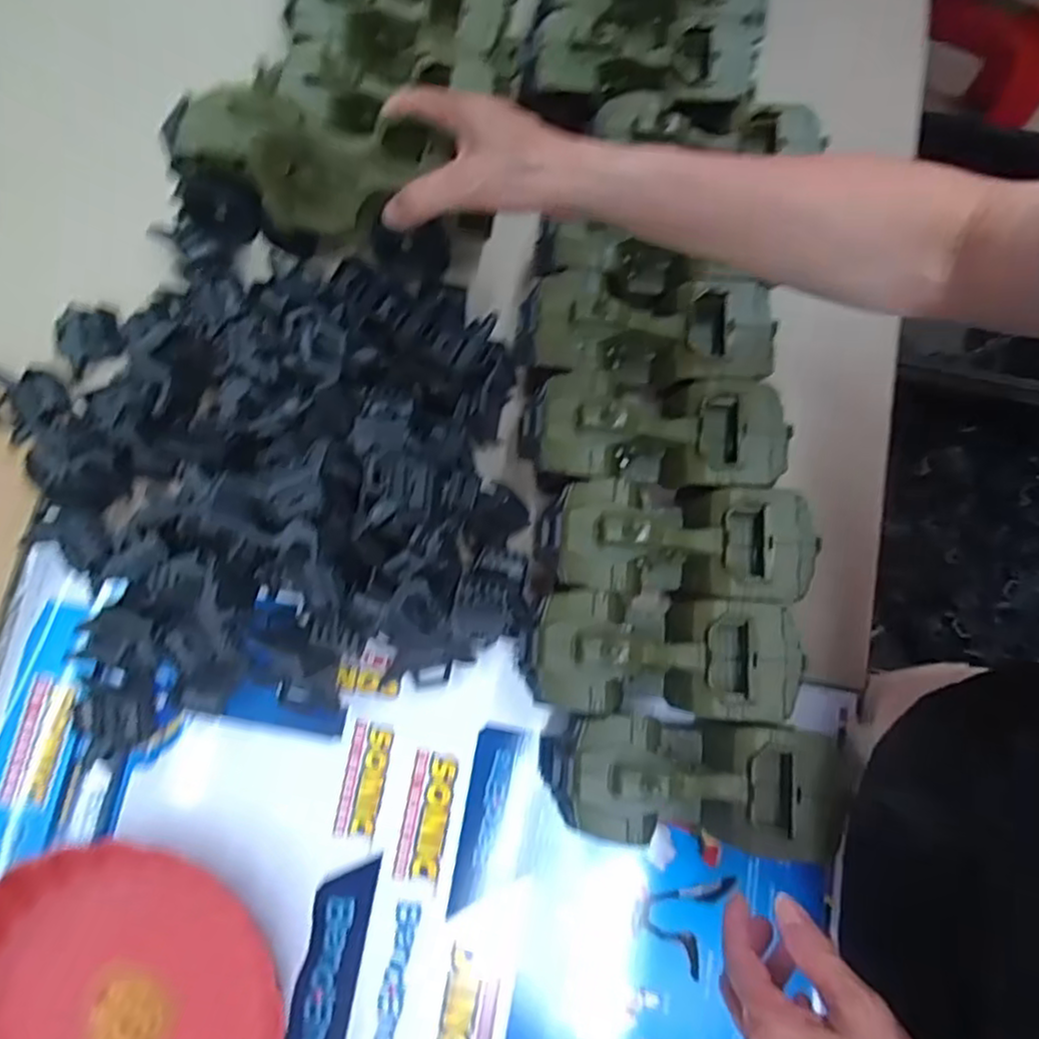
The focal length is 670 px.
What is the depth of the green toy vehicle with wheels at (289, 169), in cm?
40.7
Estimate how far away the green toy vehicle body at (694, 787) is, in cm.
45.7
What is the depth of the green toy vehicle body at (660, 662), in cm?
47.2
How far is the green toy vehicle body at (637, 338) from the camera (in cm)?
50.9
